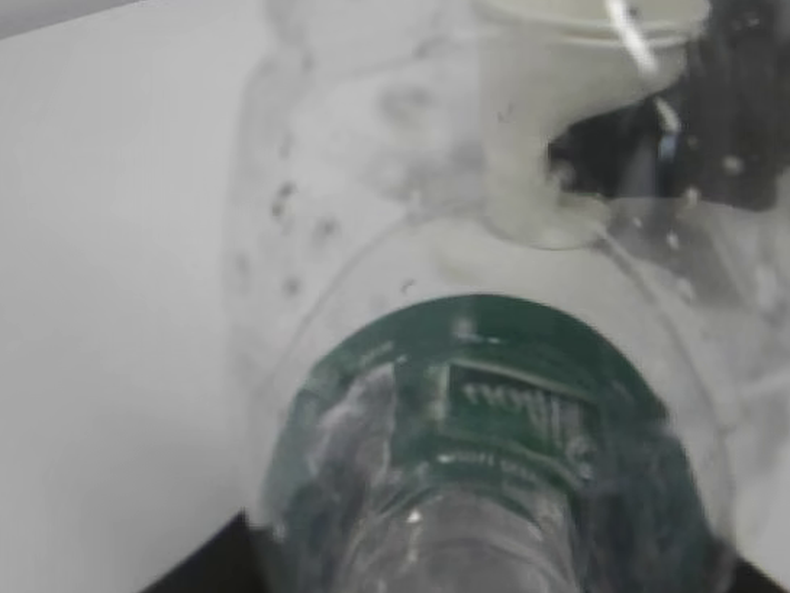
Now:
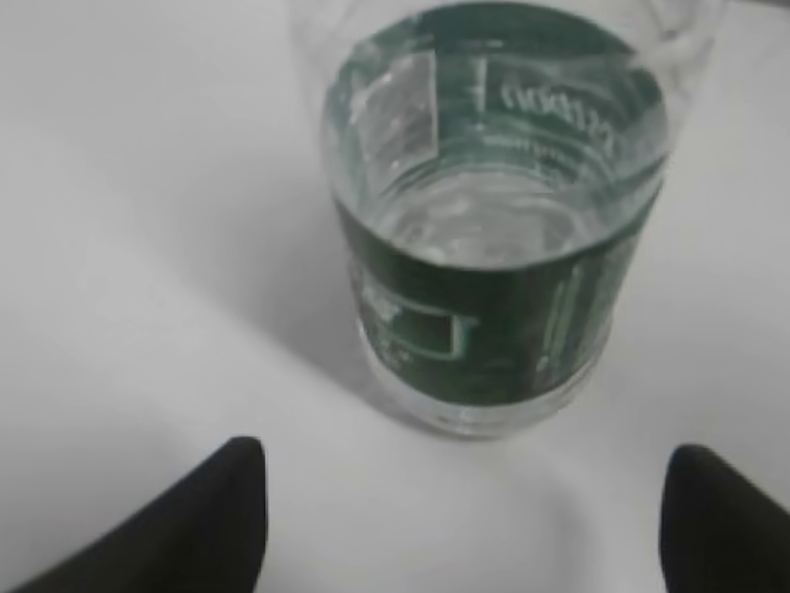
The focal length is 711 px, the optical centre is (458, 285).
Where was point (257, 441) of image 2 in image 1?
on the gripper
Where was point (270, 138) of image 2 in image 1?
[209, 440]
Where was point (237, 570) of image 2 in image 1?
on the gripper
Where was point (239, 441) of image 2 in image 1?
on the gripper
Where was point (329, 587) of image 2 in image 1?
out of view
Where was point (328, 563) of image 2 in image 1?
out of view
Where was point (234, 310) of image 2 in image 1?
out of view
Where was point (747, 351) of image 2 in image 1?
out of view
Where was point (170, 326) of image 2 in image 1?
out of view
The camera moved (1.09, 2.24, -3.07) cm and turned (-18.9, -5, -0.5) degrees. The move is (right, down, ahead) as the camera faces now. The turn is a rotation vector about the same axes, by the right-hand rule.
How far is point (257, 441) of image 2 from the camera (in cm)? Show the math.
Match in image 1: it moves with the camera, so can't triangulate
Depth ≈ 11.2 cm
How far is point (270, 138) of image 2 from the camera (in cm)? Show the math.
Match in image 1: (209, 440)
Lens distortion: small
Corrected for the turn = (209, 440) rotated by (18.9, 5, 0.5) degrees = (280, 200)
Disparity in y = 200 - 138 = 62 px
Pixels from centre = 200 - 285 = -85 px
Depth = (focal length × move down - pixels from centre × move ahead) / disparity = (711 × 2.24 - (-85) × (-3.07)) / 62 = (1592.64 - 260.95) / 62 = 1331.69 / 62 = 21.5 cm
